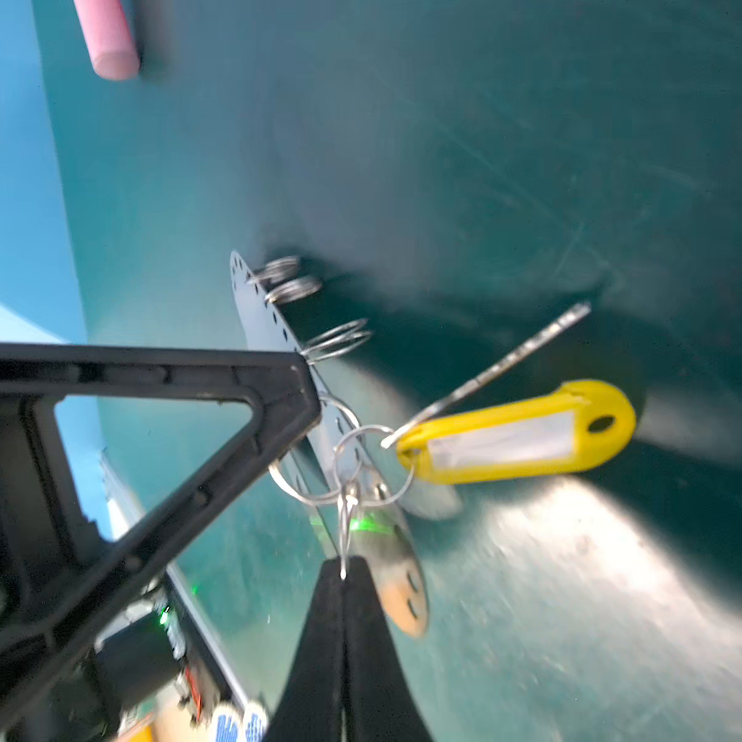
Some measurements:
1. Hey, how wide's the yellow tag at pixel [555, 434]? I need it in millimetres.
15 millimetres
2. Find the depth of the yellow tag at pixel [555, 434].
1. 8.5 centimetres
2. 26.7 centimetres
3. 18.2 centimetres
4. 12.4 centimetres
1.
